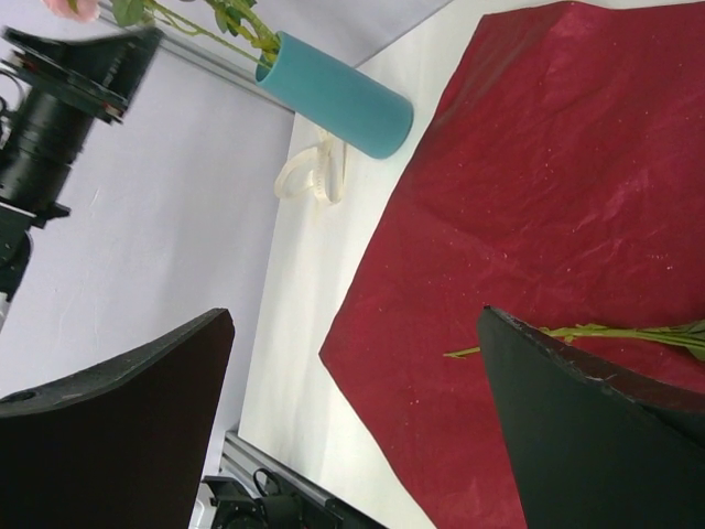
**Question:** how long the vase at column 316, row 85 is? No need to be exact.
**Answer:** 8 in.

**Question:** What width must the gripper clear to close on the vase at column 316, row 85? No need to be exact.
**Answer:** 3 in.

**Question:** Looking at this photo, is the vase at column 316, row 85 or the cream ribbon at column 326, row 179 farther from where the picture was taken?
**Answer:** The cream ribbon.

